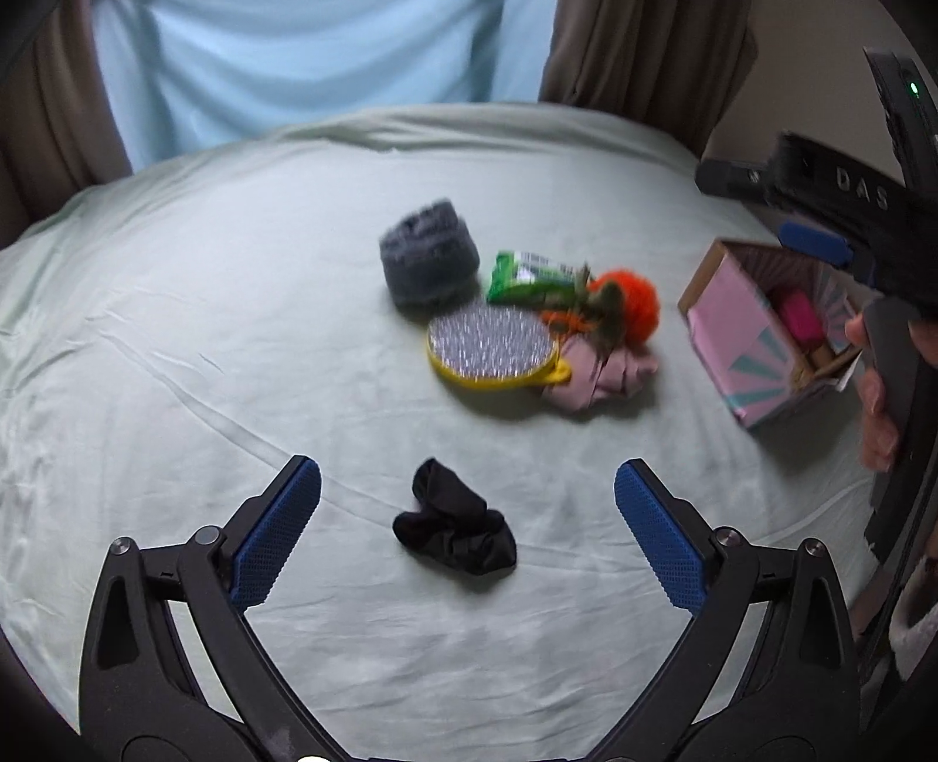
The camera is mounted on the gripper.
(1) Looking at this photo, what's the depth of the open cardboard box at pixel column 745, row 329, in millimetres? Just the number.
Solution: 262
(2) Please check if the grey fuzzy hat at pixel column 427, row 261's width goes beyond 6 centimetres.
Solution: Yes.
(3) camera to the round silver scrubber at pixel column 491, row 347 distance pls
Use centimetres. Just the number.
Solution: 27.7
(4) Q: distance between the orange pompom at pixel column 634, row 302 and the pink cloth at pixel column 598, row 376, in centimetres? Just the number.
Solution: 6.7
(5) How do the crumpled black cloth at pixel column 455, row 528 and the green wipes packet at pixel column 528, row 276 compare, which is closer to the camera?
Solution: crumpled black cloth
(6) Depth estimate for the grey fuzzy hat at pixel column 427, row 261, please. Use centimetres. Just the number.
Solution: 28.2
